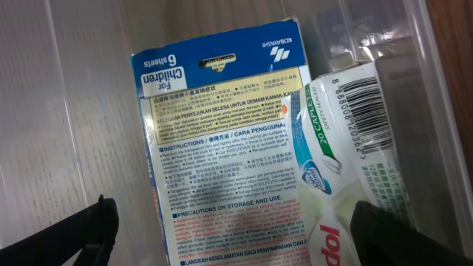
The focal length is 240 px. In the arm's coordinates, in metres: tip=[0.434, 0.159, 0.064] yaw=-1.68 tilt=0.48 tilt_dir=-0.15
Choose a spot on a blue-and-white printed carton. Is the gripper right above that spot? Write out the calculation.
Blue-and-white printed carton: pixel (214, 162)
Spot straight below the gripper: (233, 197)
Error right in the picture: about -0.010 m
Error up in the picture: about 0.019 m
Picture right, in the arm's axes = (cos(yaw), sin(yaw)) = (cos(-1.68), sin(-1.68)) = (-0.109, -0.994)
Picture up, in the arm's axes = (-sin(yaw), cos(yaw)) = (0.994, -0.109)
Move = error right * picture right + error up * picture up = -0.010 * (-0.109, -0.994) + 0.019 * (0.994, -0.109) = (0.020, 0.008) m
New position = tip + move = (0.434, 0.159) + (0.020, 0.008) = (0.454, 0.167) m
Length of the move = sqrt(0.020^2 + 0.008^2) = 0.022 m
Lined up (within 0.02 m)? 0.022 >= 0.02, so no
